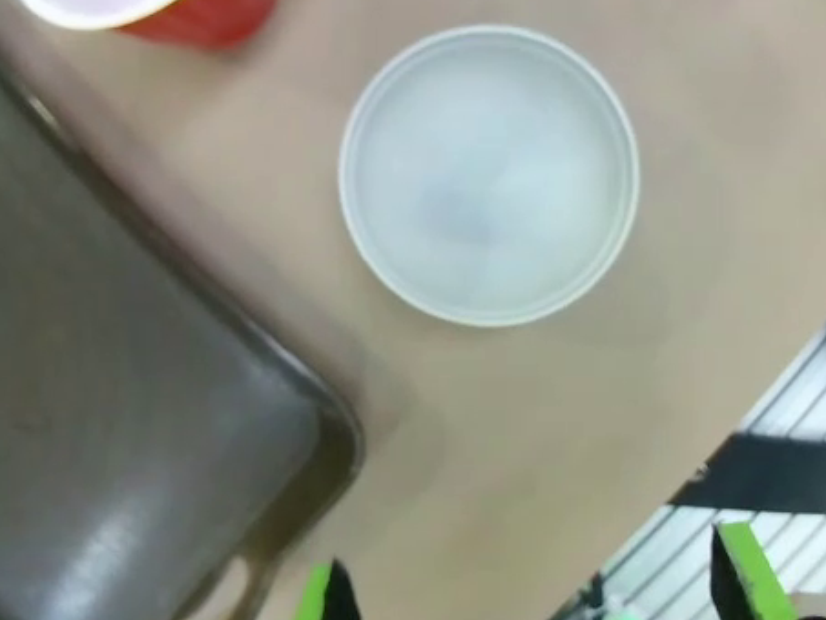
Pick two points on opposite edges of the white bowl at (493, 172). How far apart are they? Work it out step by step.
Physical size ≈ 12.4 cm
Edges: (489, 26), (489, 325)
Size in the image = 325 - 26 = 299 px
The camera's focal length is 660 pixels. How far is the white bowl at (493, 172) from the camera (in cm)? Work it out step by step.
Distance from the camera = focal length × physical size / size in the image = 660 × 12.4 / 299 = 27.4 cm
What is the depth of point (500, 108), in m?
0.283
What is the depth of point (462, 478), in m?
0.302
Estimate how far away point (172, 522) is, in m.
0.286
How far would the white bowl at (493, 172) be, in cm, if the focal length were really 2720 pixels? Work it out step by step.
Distance from the camera = focal length × physical size / size in the image = 2720 × 12.4 / 299 = 112.8 cm
